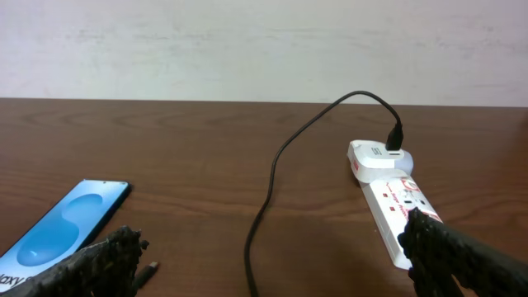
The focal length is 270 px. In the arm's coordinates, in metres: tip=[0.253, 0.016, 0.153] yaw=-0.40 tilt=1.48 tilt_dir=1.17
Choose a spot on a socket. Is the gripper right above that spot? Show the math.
Socket: at (400, 207)
Where the gripper would land: below the image
Offset right in the image ~ 0.157 m
Offset up in the image ~ 0.161 m
Image right, in the arm's axes = (cos(yaw), sin(yaw)) = (cos(-0.40), sin(-0.40)) = (0.921, -0.389)
Image up, in the arm's axes = (-sin(yaw), cos(yaw)) = (0.389, 0.921)
Move = offset right * image right + offset up * image up = 0.157 * (0.921, -0.389) + 0.161 * (0.389, 0.921) = (0.207, 0.087) m
Target = tip + move = (0.253, 0.016) + (0.207, 0.087) = (0.460, 0.103) m
Length of the move = sqrt(0.207**2 + 0.087**2) = 0.225 m
Lined up (within 0.02 m)? 0.225 >= 0.02, so no
